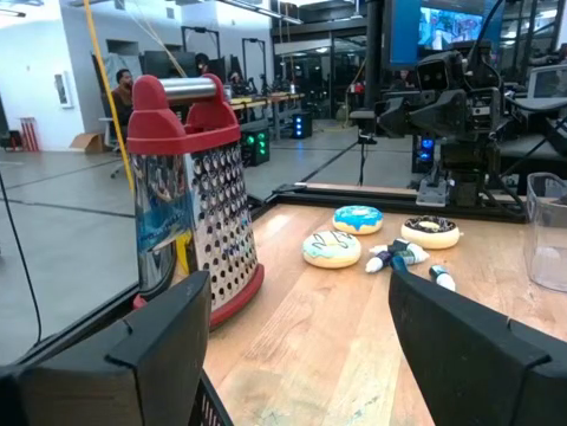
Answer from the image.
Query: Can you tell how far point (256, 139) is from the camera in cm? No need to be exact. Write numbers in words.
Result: five hundred twenty-two centimetres
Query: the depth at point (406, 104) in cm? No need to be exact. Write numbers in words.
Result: fifty-seven centimetres
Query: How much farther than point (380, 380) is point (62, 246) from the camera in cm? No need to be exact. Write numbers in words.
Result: two hundred forty-seven centimetres
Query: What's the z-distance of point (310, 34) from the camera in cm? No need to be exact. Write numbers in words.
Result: five hundred eighty-three centimetres
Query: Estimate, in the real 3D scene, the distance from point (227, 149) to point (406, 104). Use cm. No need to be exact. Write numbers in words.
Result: thirty-one centimetres
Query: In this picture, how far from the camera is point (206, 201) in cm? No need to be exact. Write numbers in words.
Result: thirty-seven centimetres
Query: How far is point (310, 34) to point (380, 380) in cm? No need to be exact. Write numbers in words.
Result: six hundred nineteen centimetres
